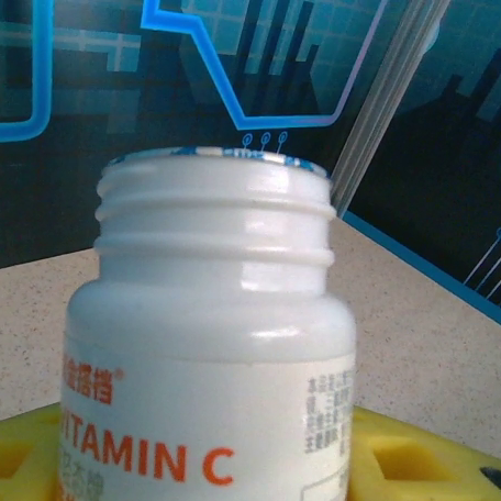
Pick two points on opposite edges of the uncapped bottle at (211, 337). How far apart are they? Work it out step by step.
Real size ≈ 4.2 cm
Edges: (65, 337), (355, 337)
Size in pixels = 355 − 65 = 290 px
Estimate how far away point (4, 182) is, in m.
0.406
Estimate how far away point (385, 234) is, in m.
0.747
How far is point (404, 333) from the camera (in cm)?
52.0
